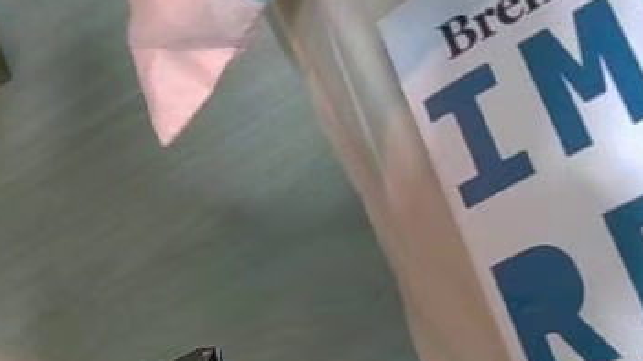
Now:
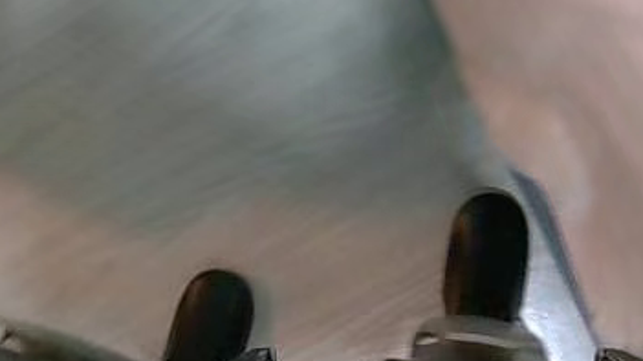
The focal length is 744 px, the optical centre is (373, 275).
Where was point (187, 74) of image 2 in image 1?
[179, 266]
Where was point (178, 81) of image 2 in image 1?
[170, 272]
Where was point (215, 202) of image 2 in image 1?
out of view
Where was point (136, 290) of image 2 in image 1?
out of view
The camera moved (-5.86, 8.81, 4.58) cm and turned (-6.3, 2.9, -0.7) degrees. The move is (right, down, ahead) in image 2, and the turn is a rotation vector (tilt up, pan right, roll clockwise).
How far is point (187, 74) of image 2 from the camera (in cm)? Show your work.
Same point in image 1: (179, 266)
Lens distortion: small
Without the rotation = (179, 266) rotated by (6.3, -2.9, 0.7) degrees = (137, 180)
Parallax in y = 180 − 74 = 106 px
Pixels from centre = 180 − 275 = -95 px
Depth = (focal length × move down − pixels from centre × move ahead) / parallax = (744 × 8.81 − (-95) × 4.58) / 106 = (6554.64 − (-435.1)) / 106 = 6989.74 / 106 = 65.9 cm
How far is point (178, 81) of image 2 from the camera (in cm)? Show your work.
Same point in image 1: (170, 272)
Lens distortion: small
Without the rotation = (170, 272) rotated by (6.3, -2.9, 0.7) degrees = (128, 186)
Parallax in y = 186 − 81 = 105 px
Pixels from centre = 186 − 275 = -89 px
Depth = (focal length × move down − pixels from centre × move ahead) / parallax = (744 × 8.81 − (-89) × 4.58) / 105 = (6554.64 − (-407.62)) / 105 = 6962.26 / 105 = 66.3 cm
